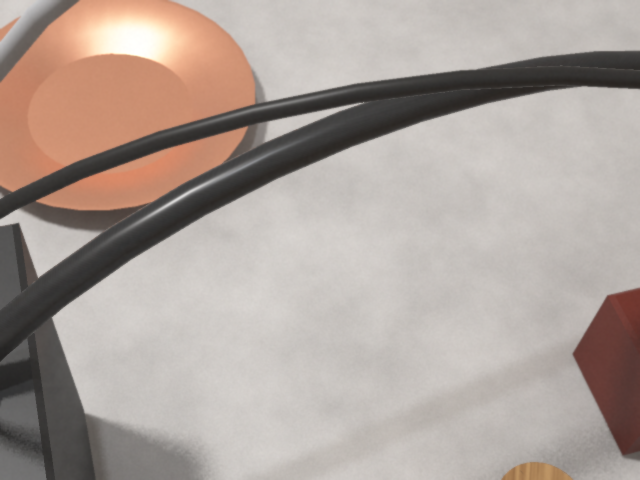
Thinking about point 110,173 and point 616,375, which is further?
point 110,173

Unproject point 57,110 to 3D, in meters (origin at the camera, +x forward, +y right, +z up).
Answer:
(0.513, -0.144, 0.071)

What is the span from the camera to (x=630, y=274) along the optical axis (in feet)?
1.570

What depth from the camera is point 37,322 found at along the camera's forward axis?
0.250 m

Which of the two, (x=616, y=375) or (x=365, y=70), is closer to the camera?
(x=616, y=375)

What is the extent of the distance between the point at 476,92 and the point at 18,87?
329mm

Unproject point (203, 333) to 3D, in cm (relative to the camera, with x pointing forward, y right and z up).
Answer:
(44.4, -5.5, -4.4)

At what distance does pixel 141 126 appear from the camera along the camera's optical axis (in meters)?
0.510

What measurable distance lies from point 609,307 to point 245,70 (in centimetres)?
23.7

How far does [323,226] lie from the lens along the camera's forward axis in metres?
0.484

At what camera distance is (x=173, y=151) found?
50.0cm

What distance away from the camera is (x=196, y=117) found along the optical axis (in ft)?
1.687

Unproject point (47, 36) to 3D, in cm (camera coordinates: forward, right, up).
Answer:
(53.3, -15.5, 11.6)

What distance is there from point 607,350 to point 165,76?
28.4 cm

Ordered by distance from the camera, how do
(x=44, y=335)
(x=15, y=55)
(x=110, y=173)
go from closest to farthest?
(x=15, y=55) → (x=44, y=335) → (x=110, y=173)

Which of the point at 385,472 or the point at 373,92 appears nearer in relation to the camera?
the point at 373,92

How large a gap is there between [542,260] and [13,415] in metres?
0.300

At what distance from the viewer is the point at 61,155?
0.495 meters

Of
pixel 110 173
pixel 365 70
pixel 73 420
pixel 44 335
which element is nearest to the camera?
pixel 44 335

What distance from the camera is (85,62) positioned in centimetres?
53.5

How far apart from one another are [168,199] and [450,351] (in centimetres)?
23.3

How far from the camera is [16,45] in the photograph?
145 mm

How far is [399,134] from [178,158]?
0.407 ft
